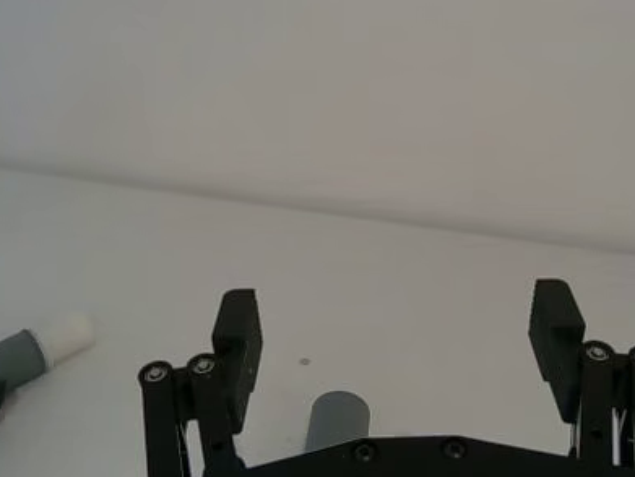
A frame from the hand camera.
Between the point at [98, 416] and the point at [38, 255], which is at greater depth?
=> point at [38, 255]
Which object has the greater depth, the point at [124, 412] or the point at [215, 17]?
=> point at [215, 17]
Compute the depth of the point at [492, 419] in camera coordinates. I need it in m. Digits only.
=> 0.313
